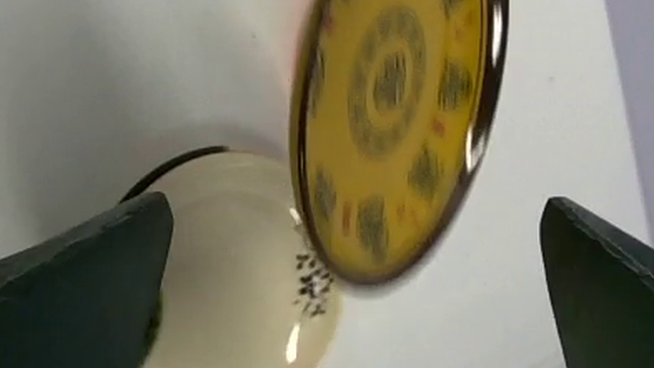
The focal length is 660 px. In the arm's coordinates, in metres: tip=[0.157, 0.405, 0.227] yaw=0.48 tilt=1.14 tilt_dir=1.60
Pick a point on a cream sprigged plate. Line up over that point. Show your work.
Cream sprigged plate: pixel (250, 313)
Going straight down, the gripper lands at: (59, 194)
Error right in the picture ~ 0.109 m
Error up in the picture ~ -0.069 m
Picture right, in the arm's axes = (cos(yaw), sin(yaw)) = (cos(0.48), sin(0.48)) = (0.887, 0.462)
Picture up, in the arm's axes = (-sin(yaw), cos(yaw)) = (-0.462, 0.887)
Move = error right * picture right + error up * picture up = 0.109 * (0.887, 0.462) + (-0.069) * (-0.462, 0.887) = (0.129, -0.011) m
Target = tip + move = (0.157, 0.405) + (0.129, -0.011) = (0.286, 0.394) m
Distance to move = sqrt(0.129**2 + (-0.011)**2) = 0.129 m
Lined up before moving (within 0.02 m)? 0.129 >= 0.02, so no
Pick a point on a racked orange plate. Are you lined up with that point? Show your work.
Racked orange plate: pixel (401, 49)
Going straight down, the gripper lands at: (59, 194)
Error right in the picture ~ 0.083 m
Error up in the picture ~ 0.059 m
Picture right, in the arm's axes = (cos(yaw), sin(yaw)) = (cos(0.48), sin(0.48)) = (0.887, 0.462)
Picture up, in the arm's axes = (-sin(yaw), cos(yaw)) = (-0.462, 0.887)
Move = error right * picture right + error up * picture up = 0.083 * (0.887, 0.462) + 0.059 * (-0.462, 0.887) = (0.046, 0.091) m
Target = tip + move = (0.157, 0.405) + (0.046, 0.091) = (0.203, 0.496) m
Distance to move = sqrt(0.046**2 + 0.091**2) = 0.102 m
Lined up (within 0.02 m)? 0.102 >= 0.02, so no
